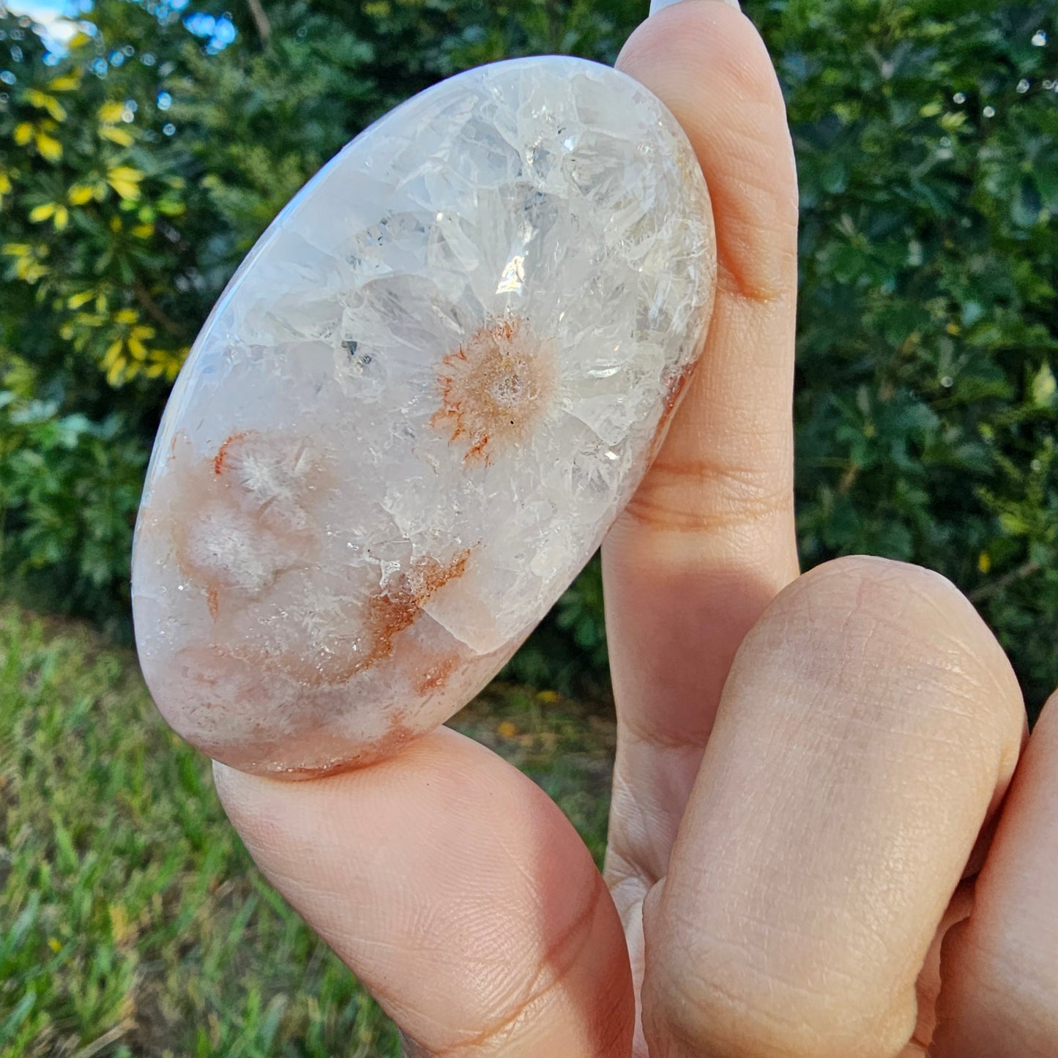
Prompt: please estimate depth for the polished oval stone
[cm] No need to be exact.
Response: about 11 centimetres

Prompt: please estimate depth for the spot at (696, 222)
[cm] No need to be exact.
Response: about 12 centimetres

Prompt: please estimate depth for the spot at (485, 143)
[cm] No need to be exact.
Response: about 12 centimetres

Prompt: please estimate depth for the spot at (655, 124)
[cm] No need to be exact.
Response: about 12 centimetres

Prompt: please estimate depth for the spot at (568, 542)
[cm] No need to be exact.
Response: about 12 centimetres

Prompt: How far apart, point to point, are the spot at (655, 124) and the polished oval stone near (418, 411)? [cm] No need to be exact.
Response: about 3 centimetres

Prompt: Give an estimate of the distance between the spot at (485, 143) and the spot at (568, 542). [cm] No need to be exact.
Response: about 4 centimetres

